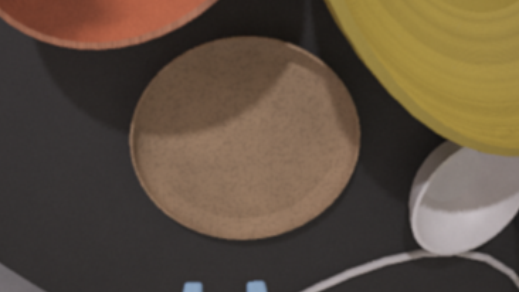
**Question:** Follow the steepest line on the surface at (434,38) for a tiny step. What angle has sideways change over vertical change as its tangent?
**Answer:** approx. 55 deg

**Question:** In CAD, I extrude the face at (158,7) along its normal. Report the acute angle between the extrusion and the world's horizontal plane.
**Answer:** approx. 25 deg

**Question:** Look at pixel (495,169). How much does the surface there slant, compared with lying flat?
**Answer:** approx. 50 deg

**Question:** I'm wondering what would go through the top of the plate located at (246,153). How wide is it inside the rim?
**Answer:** approx. 5 inches

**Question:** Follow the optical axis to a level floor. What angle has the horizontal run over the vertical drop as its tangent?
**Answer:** approx. 29 deg

